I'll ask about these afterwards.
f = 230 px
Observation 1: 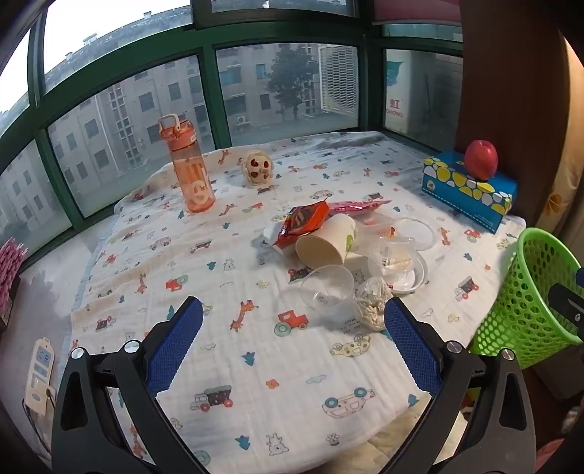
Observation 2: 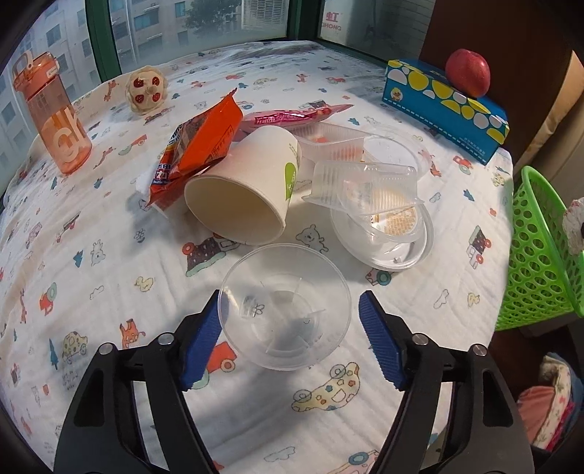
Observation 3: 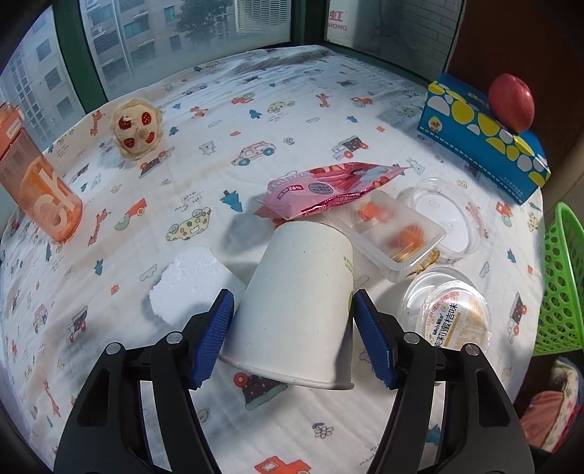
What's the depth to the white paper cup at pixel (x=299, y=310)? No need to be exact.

roughly 9 cm

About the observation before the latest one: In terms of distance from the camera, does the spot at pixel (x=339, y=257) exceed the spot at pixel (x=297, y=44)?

nope

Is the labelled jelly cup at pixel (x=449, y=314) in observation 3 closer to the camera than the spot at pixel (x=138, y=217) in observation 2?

yep

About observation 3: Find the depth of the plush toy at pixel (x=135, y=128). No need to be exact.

roughly 21 cm

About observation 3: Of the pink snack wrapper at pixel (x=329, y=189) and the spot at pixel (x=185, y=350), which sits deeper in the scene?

the pink snack wrapper at pixel (x=329, y=189)

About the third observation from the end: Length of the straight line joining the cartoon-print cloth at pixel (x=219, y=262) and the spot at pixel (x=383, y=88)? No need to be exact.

roughly 92 cm

